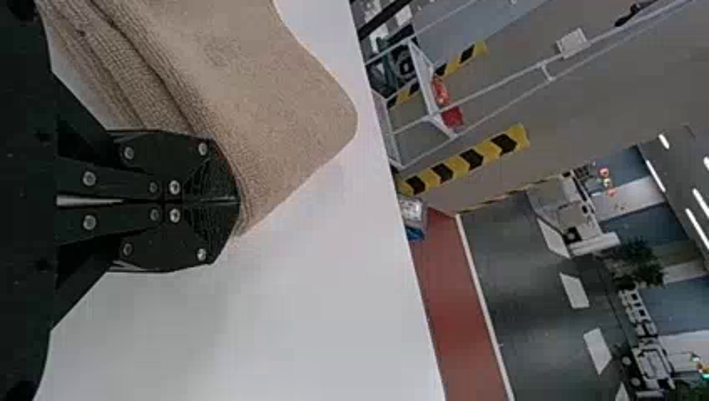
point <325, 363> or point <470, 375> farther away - point <470, 375>
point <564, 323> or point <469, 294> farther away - point <564, 323>
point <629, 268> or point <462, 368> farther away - point <629, 268>
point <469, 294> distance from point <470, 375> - 60cm
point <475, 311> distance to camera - 266cm
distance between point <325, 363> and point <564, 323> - 538cm
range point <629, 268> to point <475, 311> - 1165cm
